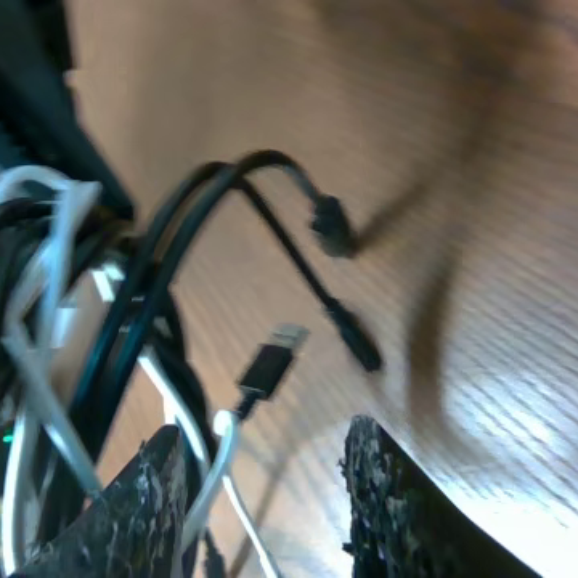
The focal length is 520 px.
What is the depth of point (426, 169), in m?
0.193
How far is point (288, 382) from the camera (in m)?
0.239
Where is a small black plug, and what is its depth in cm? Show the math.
Pixel: (329, 223)
Edge pixels: (318, 197), (342, 255)
Span in the image = √((342 − 318)² + (255 − 197)²) = 63 px
Physical span ≈ 2.6 cm
Distance from the camera = focal length × physical span / span in the image = 520 × 2.6 / 63 = 21.5 cm
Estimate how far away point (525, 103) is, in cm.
16.7
